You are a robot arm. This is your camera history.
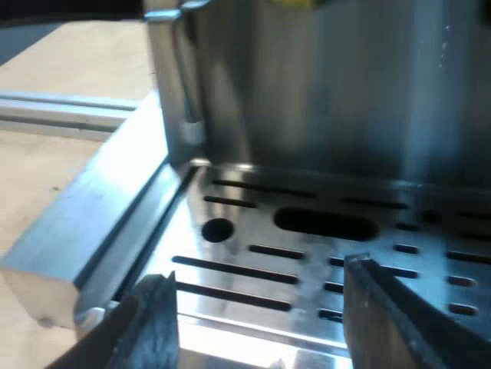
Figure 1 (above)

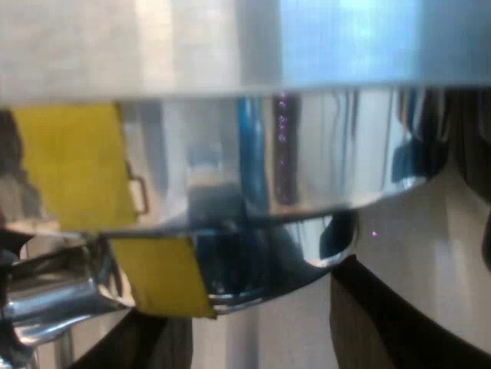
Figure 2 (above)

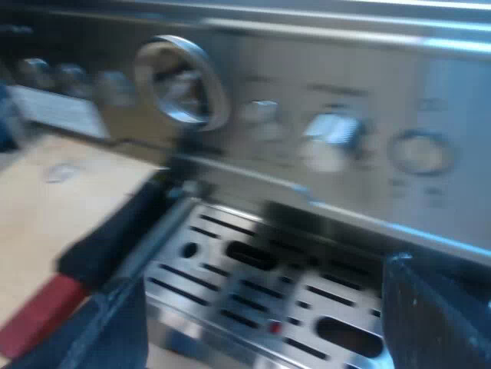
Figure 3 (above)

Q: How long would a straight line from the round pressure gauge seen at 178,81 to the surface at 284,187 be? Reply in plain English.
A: About 69 mm, straight-line.
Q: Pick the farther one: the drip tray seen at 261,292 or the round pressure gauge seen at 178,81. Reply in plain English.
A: That would be the drip tray.
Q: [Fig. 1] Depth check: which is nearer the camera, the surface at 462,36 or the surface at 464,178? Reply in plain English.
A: It's the surface at 462,36.
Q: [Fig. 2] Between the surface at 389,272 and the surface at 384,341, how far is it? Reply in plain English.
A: Looks like 84 mm.
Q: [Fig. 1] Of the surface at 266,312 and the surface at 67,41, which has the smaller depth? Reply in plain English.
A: The surface at 266,312 is in front.
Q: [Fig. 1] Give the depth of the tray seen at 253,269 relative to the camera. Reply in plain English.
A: 232 mm or so.
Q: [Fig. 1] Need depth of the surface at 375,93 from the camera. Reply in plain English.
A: Roughly 246 mm from the viewpoint.
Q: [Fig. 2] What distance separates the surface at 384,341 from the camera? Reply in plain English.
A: The camera is 84 mm from the surface at 384,341.
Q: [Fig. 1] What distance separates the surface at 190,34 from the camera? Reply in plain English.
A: I'd estimate 255 mm.
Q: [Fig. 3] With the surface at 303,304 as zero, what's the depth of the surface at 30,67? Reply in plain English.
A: Close to -106 mm.
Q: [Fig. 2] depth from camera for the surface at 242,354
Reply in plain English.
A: Roughly 177 mm.
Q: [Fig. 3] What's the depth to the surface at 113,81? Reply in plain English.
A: Looks like 239 mm.
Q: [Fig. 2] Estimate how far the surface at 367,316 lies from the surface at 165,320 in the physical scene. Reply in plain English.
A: Straight line: 40 mm.
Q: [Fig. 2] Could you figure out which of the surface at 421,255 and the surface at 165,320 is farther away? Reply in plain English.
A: The farther one is the surface at 421,255.
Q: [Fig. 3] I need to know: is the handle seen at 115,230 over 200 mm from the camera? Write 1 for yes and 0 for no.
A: 1
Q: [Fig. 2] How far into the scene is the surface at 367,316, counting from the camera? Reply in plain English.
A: Maybe 91 mm.
